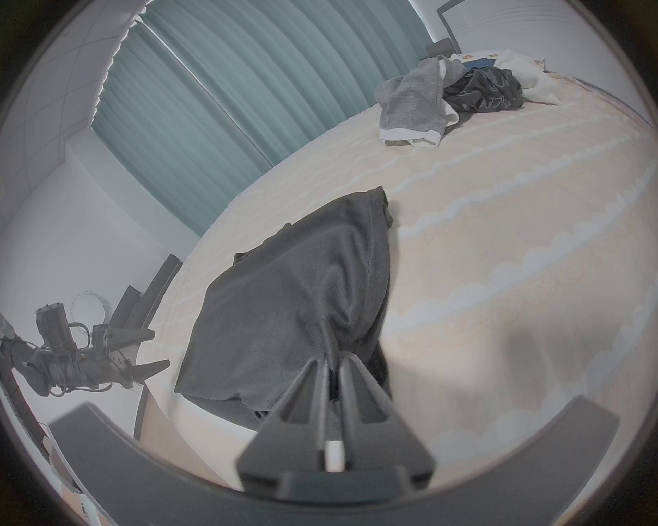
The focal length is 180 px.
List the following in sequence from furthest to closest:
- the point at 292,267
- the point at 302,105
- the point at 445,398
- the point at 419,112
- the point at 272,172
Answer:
the point at 302,105 > the point at 272,172 > the point at 419,112 > the point at 292,267 > the point at 445,398

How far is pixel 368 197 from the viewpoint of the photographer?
14.7 cm

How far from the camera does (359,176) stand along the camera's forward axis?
26.6 cm

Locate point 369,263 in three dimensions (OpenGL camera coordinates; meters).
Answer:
(0.028, 0.000, -0.122)

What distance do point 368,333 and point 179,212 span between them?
9.278ft

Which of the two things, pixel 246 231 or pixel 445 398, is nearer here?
pixel 445 398

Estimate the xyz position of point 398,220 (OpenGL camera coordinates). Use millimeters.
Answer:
(67, 41, -162)

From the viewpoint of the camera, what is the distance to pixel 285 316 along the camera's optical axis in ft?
0.425

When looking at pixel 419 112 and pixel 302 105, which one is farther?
pixel 302 105

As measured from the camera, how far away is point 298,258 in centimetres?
15.6

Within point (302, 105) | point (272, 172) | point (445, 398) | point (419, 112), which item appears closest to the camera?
point (445, 398)

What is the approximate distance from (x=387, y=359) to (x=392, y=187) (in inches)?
7.40

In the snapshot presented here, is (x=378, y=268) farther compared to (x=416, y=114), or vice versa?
(x=416, y=114)

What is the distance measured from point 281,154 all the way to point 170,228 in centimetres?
181.5

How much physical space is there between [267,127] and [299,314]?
67.71 inches

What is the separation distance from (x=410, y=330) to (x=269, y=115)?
5.712ft

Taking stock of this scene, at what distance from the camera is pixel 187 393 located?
0.149m

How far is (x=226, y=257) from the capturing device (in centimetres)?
41.7

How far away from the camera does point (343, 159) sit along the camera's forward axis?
369 mm

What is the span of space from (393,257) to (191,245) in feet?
9.156

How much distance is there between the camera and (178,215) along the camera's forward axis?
6.379 ft

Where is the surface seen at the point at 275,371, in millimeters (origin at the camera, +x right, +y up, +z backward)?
(-37, -75, -109)

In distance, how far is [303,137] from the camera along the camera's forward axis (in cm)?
131.4
